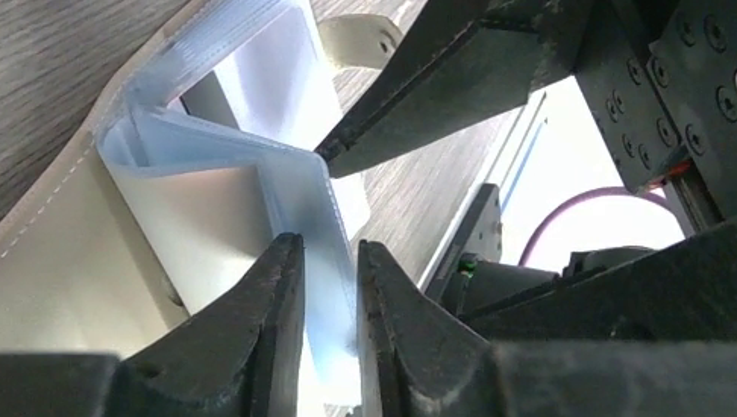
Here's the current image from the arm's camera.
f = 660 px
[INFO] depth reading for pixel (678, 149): 13.4 cm
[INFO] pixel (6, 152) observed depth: 13.7 cm
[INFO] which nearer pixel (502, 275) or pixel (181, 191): Pixel (181, 191)
